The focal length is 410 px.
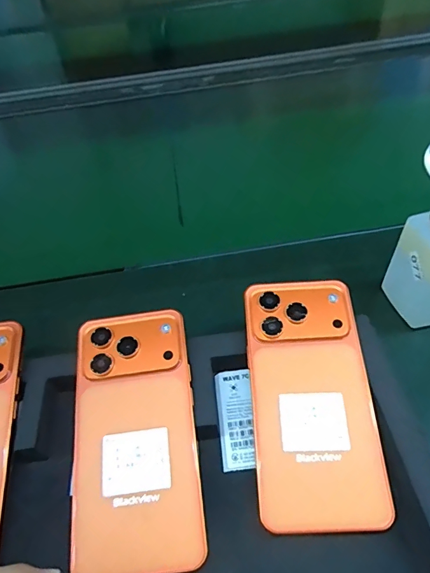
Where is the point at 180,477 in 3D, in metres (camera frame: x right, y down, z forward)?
(-0.020, 0.113, 0.236)

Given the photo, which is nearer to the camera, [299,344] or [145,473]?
[145,473]

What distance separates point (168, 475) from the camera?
0.238 metres

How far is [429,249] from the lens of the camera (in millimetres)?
287

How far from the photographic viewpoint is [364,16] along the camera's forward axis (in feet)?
6.415

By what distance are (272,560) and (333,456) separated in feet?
0.220

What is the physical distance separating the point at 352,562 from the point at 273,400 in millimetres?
96

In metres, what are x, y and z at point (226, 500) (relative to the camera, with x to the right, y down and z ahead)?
(0.007, 0.130, 0.240)

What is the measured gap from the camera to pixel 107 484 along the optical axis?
0.774ft

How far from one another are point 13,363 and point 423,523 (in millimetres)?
271

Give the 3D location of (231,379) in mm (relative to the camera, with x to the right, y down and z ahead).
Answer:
(12, 68, 296)

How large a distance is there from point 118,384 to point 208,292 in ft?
0.433

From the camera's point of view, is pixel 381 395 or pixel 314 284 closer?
pixel 381 395

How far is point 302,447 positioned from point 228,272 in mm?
178

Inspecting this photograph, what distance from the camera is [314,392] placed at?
26.1 centimetres

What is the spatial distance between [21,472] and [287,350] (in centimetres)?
19.2

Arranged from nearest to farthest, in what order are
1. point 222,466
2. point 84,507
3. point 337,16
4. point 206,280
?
point 84,507, point 222,466, point 206,280, point 337,16

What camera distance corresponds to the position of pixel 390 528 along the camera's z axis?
0.216 m

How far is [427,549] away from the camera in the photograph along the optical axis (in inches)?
8.08

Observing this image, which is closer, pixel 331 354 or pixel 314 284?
pixel 331 354

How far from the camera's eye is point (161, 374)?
272mm

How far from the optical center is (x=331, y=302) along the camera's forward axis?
0.958 ft

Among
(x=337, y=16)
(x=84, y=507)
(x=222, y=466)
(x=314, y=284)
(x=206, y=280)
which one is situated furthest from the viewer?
(x=337, y=16)
